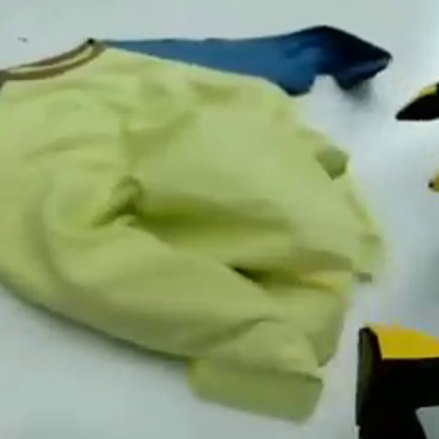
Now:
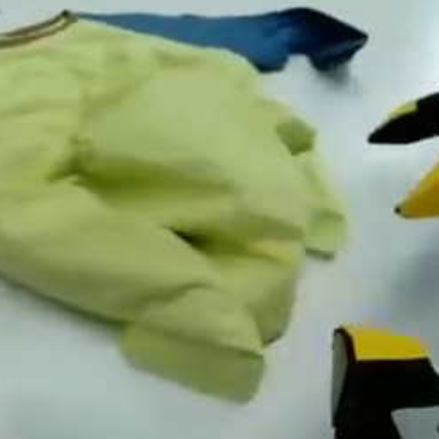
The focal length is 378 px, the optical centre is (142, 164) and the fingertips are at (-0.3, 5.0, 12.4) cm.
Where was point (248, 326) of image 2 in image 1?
[308, 353]
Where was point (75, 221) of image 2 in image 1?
[141, 264]
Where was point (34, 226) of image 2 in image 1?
[103, 272]
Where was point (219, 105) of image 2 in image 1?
[260, 136]
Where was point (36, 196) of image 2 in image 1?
[100, 241]
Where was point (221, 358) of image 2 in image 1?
[283, 384]
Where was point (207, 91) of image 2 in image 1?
[247, 123]
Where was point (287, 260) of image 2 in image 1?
[338, 288]
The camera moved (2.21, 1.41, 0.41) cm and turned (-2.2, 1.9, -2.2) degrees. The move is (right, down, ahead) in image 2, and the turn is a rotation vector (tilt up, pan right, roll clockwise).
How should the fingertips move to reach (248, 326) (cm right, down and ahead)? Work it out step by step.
Match in image 1: (308, 353)
Lens distortion: too large to triangulate
Depth ≈ 14.7 cm
Right of the camera ≈ 4.6 cm
Down from the camera ≈ 7.0 cm
From the fingertips = (right, down, depth) - fingertips = (4.6, 7.0, 14.7) - (-0.3, 5.0, 12.4) = (4.9, 2.0, 2.3) cm
If I closed now, would that point be between the fingertips? no
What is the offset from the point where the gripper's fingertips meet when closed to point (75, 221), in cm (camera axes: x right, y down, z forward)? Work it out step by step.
Match in image 1: (141, 264)
Lens distortion: small
With the camera's turn undone = (141, 264) rotated by (2.2, -1.9, 2.2) degrees = (125, 248)
Disparity in x = 125 - 75 = 50 px
Pixels from centre = 125 - 142 = -17 px
Depth = (focal length × move right - pixels from centre × move ahead) / disparity = (378 × 2.21 - (-17) × 0.41) / 50 = (835.38 - (-6.97)) / 50 = 842.35 / 50 = 16.8 cm
Right of the camera = (x - centre x) × depth / focal length = (75 - 142) × 16.8 / 378 = -3.0 cm
Down from the camera = (y - centre y) × depth / focal length = (221 - 164) × 16.8 / 378 = 2.5 cm
From the fingertips = (right, down, depth) - fingertips = (-3.0, 2.5, 16.8) - (-0.3, 5.0, 12.4) = (-2.7, -2.5, 4.4) cm
If I closed now, would that point be between the fingertips? no
